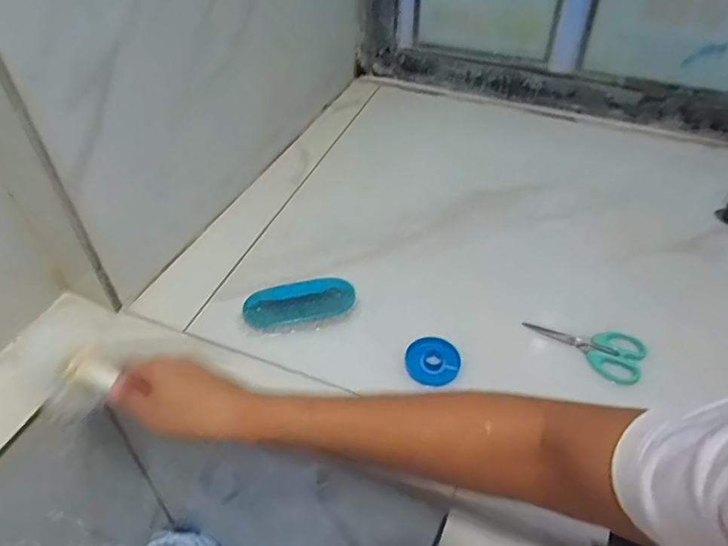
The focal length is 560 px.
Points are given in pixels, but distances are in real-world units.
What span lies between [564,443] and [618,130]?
0.720 m

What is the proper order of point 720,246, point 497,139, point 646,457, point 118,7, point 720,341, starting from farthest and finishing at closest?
point 497,139, point 720,246, point 720,341, point 118,7, point 646,457

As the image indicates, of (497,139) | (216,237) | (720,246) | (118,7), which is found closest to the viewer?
(118,7)

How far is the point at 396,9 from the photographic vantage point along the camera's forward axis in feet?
2.991

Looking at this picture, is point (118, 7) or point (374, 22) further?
point (374, 22)

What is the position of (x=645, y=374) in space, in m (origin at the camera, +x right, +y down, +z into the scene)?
(0.288, 0.104, 0.577)

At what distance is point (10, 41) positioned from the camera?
0.531 meters

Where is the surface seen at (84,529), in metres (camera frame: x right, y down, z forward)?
(-0.325, 0.297, 0.656)

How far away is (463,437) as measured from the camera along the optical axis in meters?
0.373

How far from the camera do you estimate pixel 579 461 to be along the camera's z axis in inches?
13.59

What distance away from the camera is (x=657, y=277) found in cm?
67.3

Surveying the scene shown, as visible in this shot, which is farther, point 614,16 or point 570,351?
point 614,16

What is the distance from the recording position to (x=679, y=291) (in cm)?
66.5

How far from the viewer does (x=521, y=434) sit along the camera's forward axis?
0.361 meters

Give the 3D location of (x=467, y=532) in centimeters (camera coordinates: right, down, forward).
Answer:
(8.4, 21.0, 45.9)

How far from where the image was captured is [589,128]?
0.925 metres

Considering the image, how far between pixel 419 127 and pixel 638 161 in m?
0.367

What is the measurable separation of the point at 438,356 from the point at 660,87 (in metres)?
0.602

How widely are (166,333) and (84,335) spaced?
0.088 meters

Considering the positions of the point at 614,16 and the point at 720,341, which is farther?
the point at 614,16

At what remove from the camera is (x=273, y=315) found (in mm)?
610

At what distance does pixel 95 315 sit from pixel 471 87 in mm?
678

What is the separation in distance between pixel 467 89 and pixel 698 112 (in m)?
0.356
